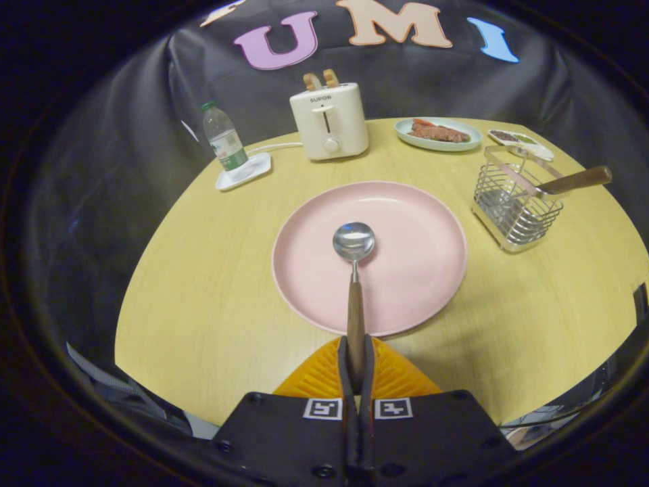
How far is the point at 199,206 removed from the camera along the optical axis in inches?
17.78

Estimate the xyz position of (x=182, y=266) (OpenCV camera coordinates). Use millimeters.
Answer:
(-249, 40, 324)

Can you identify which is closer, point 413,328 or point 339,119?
point 413,328

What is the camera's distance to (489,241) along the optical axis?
0.704 feet

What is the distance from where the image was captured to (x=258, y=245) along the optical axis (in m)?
0.31

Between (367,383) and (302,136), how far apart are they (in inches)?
17.25

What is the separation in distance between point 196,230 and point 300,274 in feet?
0.91

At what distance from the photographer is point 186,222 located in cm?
42.3

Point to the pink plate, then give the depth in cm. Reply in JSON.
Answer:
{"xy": [421, 270], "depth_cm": 21.2}

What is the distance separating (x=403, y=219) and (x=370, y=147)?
27.5 centimetres

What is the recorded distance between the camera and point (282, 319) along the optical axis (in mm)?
219

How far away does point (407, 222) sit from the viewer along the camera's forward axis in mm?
259

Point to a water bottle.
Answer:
[223,138]

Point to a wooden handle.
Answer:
[576,180]

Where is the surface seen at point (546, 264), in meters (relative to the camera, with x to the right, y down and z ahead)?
(0.268, 0.026, 0.166)

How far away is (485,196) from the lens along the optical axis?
0.20 meters

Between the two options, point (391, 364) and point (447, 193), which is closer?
point (391, 364)

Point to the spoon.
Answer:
(355, 270)

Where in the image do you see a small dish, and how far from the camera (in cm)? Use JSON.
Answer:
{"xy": [519, 142], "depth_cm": 32.9}

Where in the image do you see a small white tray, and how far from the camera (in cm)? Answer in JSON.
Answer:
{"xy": [245, 170], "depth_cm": 46.2}

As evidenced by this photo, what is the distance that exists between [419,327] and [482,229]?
0.551ft

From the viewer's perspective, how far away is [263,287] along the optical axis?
25.5cm

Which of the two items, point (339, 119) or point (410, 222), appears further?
point (339, 119)
